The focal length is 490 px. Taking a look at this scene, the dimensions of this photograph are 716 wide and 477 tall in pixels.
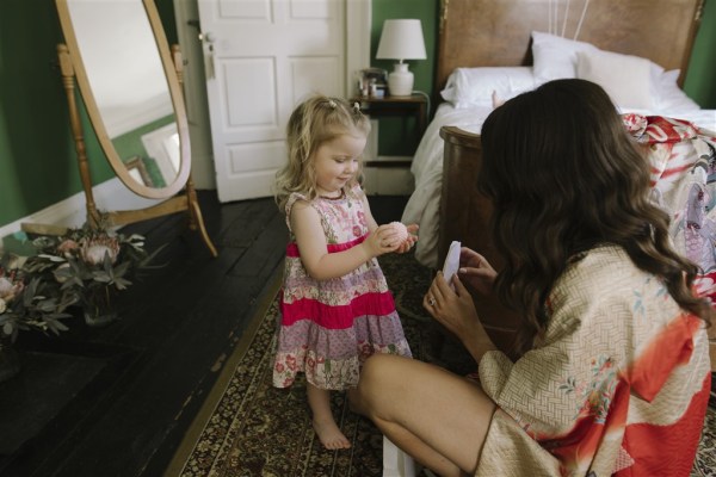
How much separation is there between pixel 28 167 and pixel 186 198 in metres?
0.76

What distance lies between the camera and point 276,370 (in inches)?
54.3

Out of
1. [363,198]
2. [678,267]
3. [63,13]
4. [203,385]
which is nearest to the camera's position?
[678,267]

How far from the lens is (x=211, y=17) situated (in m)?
3.18

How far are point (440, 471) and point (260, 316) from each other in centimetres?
127

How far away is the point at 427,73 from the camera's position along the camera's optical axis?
11.9 feet

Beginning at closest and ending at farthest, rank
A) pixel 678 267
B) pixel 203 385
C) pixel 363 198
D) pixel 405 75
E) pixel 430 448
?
pixel 678 267 < pixel 430 448 < pixel 363 198 < pixel 203 385 < pixel 405 75

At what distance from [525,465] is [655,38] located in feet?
11.7

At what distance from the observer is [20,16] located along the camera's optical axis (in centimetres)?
236

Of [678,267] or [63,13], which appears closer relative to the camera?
[678,267]

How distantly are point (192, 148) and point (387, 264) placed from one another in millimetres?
2004

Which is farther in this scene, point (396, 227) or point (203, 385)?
point (203, 385)

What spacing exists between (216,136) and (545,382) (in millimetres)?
3077

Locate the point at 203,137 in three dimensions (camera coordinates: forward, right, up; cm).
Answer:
(374, -118, 77)

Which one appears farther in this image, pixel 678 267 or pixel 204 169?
pixel 204 169

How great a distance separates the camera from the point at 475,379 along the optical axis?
1.10m

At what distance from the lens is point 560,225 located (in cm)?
83

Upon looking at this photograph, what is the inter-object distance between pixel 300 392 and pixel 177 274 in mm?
1155

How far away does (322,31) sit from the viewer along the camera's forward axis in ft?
11.2

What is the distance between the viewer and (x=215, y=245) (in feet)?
9.50

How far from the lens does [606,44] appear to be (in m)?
3.45

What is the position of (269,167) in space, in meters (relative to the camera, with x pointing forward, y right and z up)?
(3.66, -0.66, 0.53)

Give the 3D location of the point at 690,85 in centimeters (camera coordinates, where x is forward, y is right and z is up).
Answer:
(359, 243, 112)
